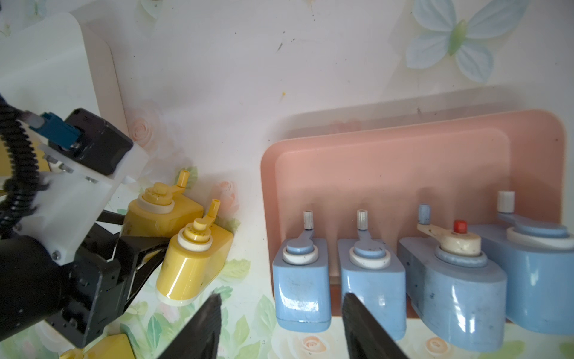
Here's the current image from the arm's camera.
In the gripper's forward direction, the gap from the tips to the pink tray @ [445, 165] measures 5.8 inches.
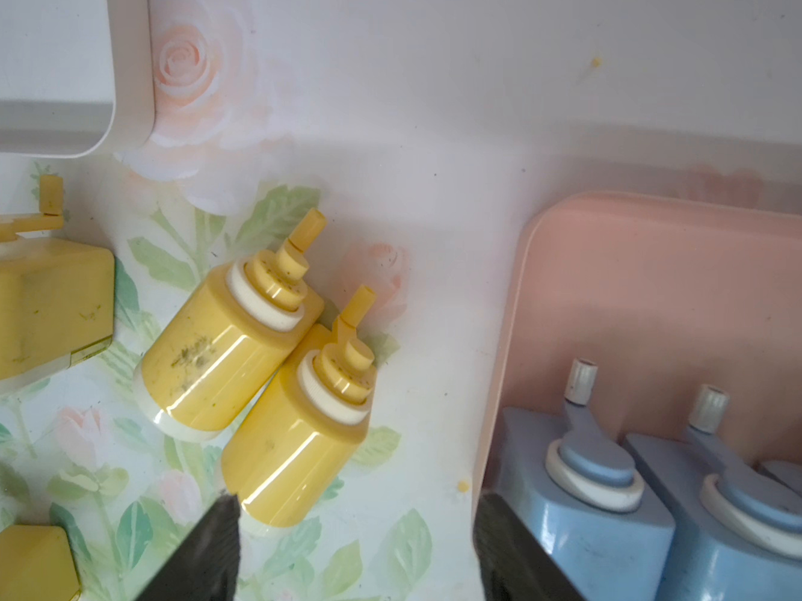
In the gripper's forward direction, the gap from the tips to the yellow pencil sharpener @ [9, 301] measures 3.9 inches.
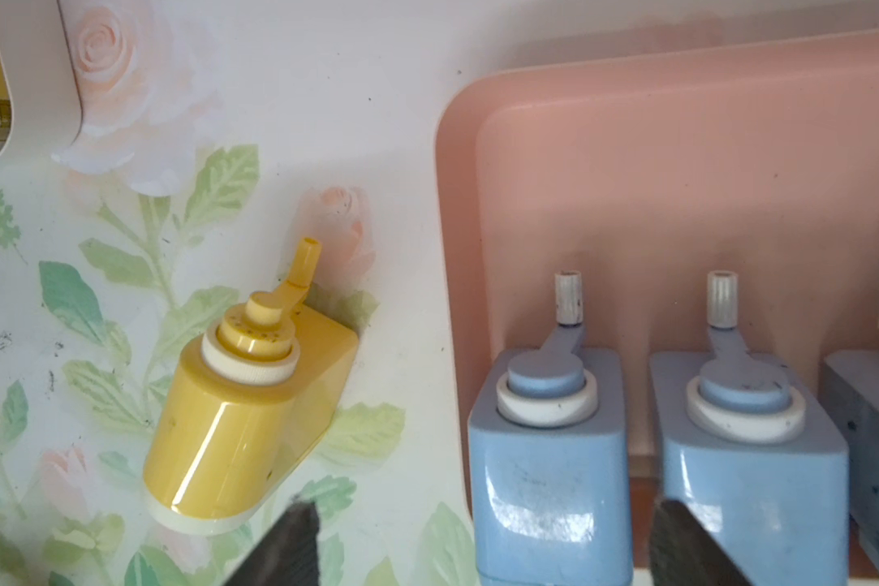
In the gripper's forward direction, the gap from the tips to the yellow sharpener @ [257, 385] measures 3.6 inches.
